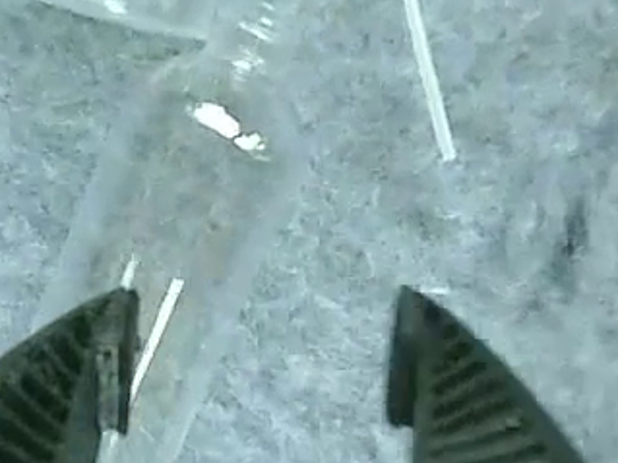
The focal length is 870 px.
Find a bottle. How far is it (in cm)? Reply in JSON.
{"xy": [198, 177], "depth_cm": 21.1}
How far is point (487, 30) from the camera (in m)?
0.204
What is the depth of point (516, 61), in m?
0.205
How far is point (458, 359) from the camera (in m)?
0.112
